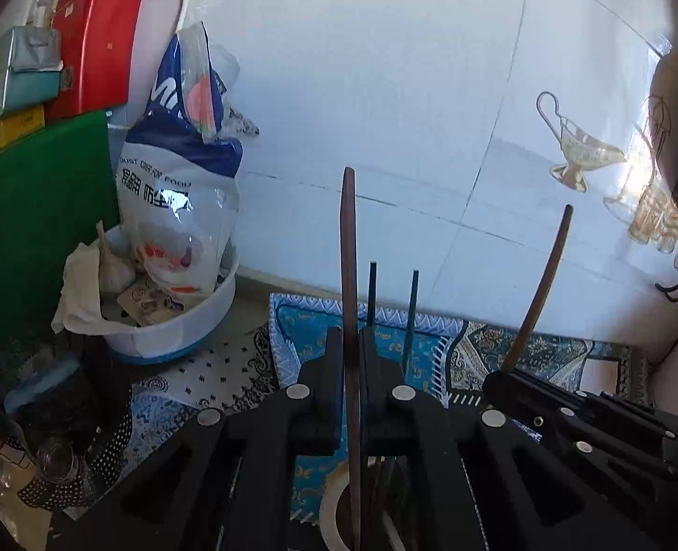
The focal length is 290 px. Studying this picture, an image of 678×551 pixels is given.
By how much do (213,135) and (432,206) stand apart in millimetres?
206

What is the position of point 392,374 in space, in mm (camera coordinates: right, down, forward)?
(17, 32, 89)

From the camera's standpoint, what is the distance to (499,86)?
182 mm

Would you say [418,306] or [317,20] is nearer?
[317,20]

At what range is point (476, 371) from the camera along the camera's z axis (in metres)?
0.34

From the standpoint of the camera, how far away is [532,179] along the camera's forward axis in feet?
0.73

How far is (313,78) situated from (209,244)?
0.563 ft

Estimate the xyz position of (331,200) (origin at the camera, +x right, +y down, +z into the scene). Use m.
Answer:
(-0.007, -0.076, 0.285)

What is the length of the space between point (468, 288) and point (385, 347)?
126 millimetres

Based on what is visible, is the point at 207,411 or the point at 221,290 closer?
the point at 207,411

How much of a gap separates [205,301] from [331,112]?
201 mm

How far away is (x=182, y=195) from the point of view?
190mm

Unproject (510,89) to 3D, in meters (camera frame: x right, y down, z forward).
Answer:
(0.148, -0.162, 0.180)

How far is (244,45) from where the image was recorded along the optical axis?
0.20m

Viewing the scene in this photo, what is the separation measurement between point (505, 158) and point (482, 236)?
8.5cm

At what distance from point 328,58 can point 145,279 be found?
286 millimetres

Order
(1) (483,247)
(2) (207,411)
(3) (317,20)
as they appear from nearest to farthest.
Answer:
(2) (207,411) < (3) (317,20) < (1) (483,247)

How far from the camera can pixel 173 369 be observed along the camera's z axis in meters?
0.23

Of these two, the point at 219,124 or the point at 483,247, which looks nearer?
the point at 219,124

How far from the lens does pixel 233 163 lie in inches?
6.92

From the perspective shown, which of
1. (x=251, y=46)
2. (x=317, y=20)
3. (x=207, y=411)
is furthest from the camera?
(x=251, y=46)

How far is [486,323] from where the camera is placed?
0.33 m

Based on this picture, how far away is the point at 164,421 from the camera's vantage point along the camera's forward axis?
0.734 ft
